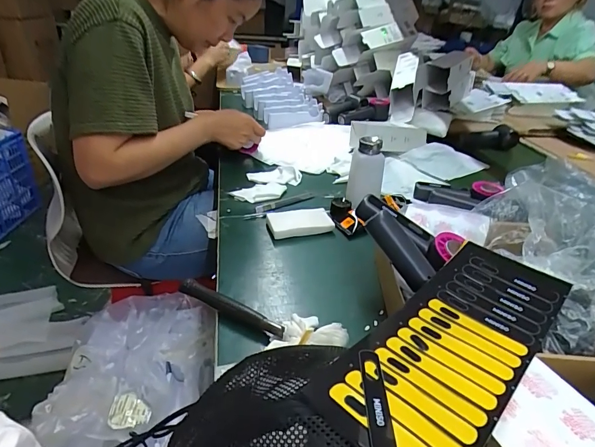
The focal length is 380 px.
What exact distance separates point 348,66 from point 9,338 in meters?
1.409

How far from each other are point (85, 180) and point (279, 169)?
0.364 meters

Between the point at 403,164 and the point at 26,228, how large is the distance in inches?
67.45

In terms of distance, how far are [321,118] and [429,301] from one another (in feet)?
2.595

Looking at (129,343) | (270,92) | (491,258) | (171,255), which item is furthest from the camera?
(270,92)

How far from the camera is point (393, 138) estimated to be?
928 mm

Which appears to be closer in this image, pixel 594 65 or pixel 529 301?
pixel 529 301

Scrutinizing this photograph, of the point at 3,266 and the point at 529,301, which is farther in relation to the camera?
the point at 3,266

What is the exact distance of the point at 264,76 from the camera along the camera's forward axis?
125.0 centimetres

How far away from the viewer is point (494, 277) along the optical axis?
1.382 ft

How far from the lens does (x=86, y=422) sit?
54.1cm

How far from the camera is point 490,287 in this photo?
409mm

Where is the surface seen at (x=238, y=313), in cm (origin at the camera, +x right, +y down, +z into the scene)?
(-6.9, 10.5, 44.8)

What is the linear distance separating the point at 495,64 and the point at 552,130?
1064mm

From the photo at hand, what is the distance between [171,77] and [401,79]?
696 millimetres

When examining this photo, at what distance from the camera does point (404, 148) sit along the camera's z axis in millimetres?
952

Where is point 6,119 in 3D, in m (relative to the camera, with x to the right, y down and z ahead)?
(-1.408, -0.503, 1.857)

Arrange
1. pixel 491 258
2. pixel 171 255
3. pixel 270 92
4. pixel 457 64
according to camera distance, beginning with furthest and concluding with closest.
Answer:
pixel 270 92, pixel 457 64, pixel 171 255, pixel 491 258

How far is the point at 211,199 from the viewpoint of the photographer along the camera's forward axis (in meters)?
0.891

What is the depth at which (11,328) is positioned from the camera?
1.297 m

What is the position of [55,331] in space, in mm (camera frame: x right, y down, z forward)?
(-809, 362, 1284)

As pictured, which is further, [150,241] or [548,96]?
[548,96]

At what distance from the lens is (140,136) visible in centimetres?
69.4
